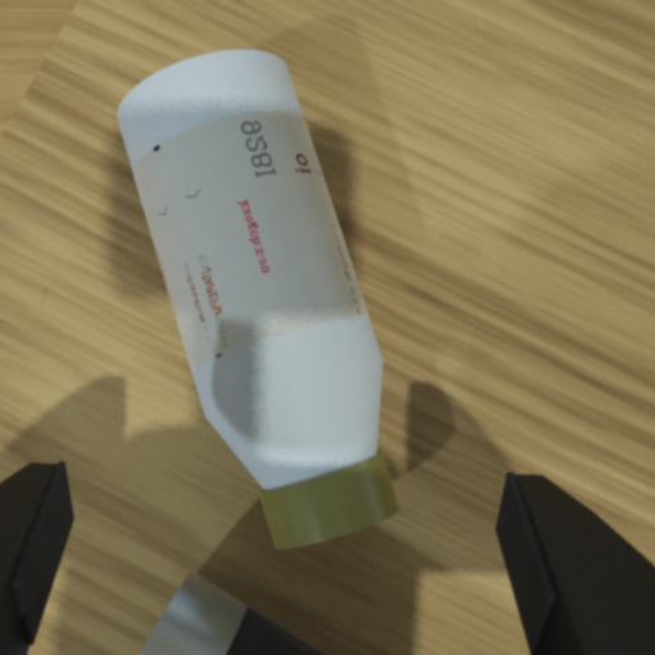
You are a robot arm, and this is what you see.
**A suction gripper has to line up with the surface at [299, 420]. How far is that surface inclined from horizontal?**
Roughly 23°.

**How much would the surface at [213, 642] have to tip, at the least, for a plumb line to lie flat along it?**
Roughly 40°.

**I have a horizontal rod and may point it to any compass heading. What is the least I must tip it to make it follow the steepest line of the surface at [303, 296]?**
Roughly 20°.

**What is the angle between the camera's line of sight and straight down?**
Roughly 8°.

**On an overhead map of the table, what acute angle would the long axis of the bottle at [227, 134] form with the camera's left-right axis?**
Roughly 72°.

